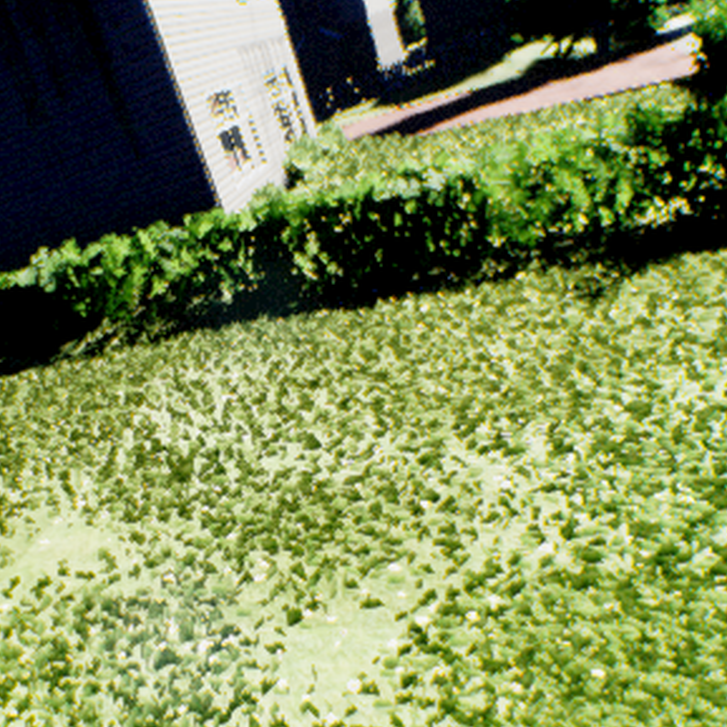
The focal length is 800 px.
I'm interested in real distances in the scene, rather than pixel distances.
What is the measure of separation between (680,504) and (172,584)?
12.2 feet

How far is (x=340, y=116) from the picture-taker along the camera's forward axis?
40.0 meters

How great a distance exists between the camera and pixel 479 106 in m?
30.0

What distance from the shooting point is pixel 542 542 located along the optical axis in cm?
591

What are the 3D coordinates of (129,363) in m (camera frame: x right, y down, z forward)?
(-3.51, 0.02, 11.63)

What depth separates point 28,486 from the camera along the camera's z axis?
8.31 metres

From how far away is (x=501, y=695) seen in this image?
461 centimetres

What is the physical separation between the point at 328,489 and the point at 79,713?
2999mm

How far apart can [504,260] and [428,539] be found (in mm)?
6858

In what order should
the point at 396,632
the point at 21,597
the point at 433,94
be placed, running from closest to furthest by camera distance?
the point at 396,632, the point at 21,597, the point at 433,94

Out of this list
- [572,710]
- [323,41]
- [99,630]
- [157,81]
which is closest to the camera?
[572,710]

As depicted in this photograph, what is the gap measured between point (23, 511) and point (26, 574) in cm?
136

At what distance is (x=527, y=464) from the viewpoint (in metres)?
6.92

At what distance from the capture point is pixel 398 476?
7.02 metres

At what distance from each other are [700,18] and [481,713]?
2337cm

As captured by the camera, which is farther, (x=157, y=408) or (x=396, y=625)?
(x=157, y=408)

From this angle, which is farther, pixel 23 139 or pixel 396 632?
pixel 23 139

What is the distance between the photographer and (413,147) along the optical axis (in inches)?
912

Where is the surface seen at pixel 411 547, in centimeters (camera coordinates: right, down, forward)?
(33, 141, 611)

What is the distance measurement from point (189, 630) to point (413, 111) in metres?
30.8

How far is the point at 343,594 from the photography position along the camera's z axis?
5.63 meters

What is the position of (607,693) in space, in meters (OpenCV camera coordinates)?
(1.29, 1.81, 4.50)

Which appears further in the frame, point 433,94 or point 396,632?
point 433,94
